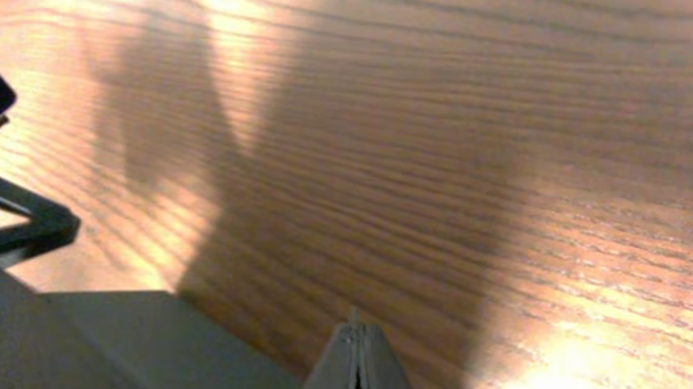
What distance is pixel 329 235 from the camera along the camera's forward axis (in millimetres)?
245

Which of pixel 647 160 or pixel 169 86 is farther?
pixel 169 86

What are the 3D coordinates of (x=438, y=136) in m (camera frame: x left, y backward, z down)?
(-0.049, -0.225, -0.030)

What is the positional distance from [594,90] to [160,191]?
28.8 cm

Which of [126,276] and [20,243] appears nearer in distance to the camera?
[20,243]

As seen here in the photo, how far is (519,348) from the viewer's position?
0.611 feet

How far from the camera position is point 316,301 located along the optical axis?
24.1cm

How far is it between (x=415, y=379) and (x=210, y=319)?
0.14 meters

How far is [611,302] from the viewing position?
17.3cm

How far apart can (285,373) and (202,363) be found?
0.155 ft

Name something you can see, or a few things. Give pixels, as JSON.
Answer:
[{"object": "lid", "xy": [82, 360]}]

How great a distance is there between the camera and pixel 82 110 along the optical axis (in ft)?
1.31

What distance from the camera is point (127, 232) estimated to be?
1.090 ft

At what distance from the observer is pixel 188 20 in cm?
34.8

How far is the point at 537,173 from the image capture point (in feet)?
0.65

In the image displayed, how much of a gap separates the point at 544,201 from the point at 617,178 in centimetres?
3.0

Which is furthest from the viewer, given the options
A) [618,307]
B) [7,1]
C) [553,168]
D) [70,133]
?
[7,1]

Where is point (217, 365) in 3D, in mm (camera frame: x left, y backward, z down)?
(65, -214, 86)
